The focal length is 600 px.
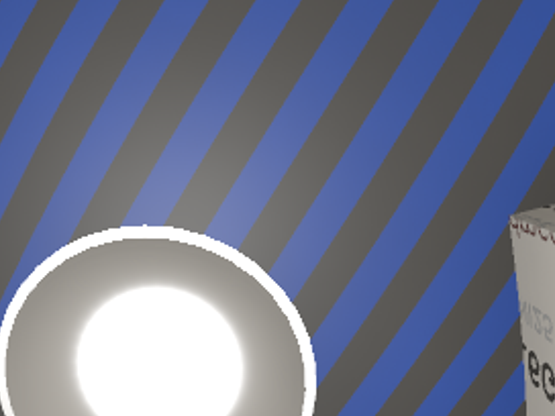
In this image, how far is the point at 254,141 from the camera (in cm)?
17.7

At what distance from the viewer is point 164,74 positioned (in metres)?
0.173

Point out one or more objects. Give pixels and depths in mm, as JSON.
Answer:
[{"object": "bowl", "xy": [154, 372], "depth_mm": 180}]

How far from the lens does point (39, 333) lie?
0.168 m

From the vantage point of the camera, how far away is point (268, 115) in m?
0.177

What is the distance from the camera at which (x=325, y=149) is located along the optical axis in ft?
0.587

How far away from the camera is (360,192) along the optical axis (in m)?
0.181

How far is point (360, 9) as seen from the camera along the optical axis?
174mm

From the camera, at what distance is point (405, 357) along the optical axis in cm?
19.0
